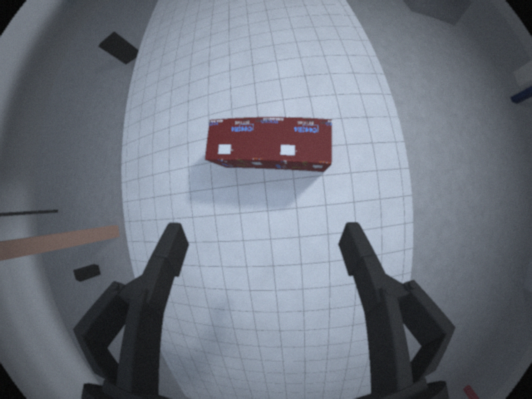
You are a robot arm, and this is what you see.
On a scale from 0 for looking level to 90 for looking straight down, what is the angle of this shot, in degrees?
80 degrees
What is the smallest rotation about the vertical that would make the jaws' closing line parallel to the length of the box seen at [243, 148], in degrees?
4 degrees
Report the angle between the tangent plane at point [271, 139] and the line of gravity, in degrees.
90 degrees
